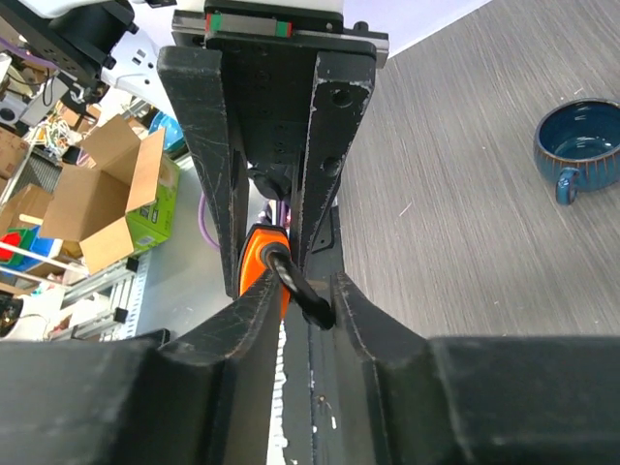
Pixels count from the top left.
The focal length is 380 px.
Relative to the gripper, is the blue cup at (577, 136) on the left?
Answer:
no
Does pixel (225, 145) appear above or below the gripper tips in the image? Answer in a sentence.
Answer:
Pixel (225, 145) appears above the gripper tips in the image.
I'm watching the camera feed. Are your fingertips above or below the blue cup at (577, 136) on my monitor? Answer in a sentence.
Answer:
The fingertips appear below the blue cup at (577, 136) in the camera image.
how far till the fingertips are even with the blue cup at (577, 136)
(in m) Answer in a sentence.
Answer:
The forward distance from the fingertips along the gripper's pointing direction to the blue cup at (577, 136) is 0.258 meters.
